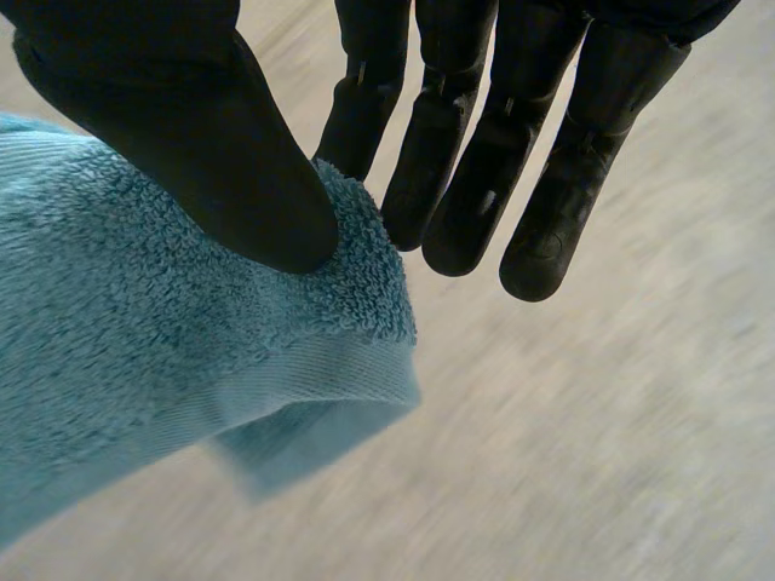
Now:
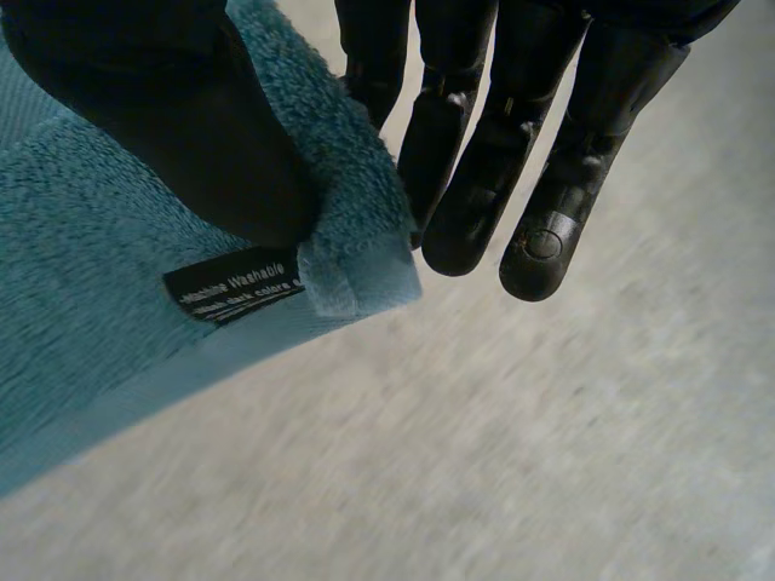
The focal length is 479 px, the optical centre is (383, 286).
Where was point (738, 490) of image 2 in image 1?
out of view
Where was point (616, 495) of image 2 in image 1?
out of view
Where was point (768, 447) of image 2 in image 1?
out of view
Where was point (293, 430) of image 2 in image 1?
[444, 442]
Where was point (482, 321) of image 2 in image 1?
[606, 300]
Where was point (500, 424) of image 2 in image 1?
[650, 402]
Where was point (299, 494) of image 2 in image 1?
[464, 505]
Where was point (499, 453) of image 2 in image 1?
[656, 432]
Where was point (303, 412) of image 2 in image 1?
[450, 423]
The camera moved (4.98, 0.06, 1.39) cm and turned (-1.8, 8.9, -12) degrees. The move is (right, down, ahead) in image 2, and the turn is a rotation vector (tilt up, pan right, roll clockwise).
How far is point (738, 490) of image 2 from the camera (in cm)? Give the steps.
In image 1: out of view, so can't triangulate
Estimated depth ≈ 77.4 cm
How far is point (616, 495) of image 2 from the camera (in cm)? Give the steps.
In image 1: out of view, so can't triangulate
Estimated depth ≈ 69.0 cm
